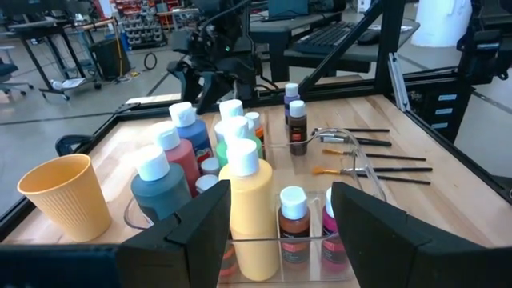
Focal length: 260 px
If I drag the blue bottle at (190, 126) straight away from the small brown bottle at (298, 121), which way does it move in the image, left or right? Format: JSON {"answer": "left"}
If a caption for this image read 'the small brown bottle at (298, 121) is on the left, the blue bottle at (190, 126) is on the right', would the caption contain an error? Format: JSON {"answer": "yes"}
